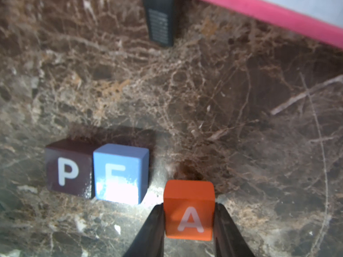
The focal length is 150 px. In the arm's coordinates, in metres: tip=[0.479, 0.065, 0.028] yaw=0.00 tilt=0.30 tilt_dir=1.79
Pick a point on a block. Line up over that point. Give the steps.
Block: pixel (188, 212)
Where the gripper would land: (187, 212)
Offset right in the image ≈ 0.001 m
Offset up in the image ≈ 0.007 m
Image right, in the arm's axes = (cos(yaw), sin(yaw)) = (cos(0.00), sin(0.00)) = (1.000, 0.000)
Image up, in the arm's axes = (-sin(yaw), cos(yaw)) = (0.000, 1.000)
Move = offset right × image right + offset up × image up = 0.001 × (1.000, 0.000) + 0.007 × (0.000, 1.000) = (0.001, 0.007) m
Goal = tip + move = (0.479, 0.065) + (0.001, 0.007) = (0.480, 0.072) m
Distance to move = √(0.001² + 0.007²) = 0.007 m
Lined up before the move (within 0.02 m)? 0.007 < 0.02, so yes
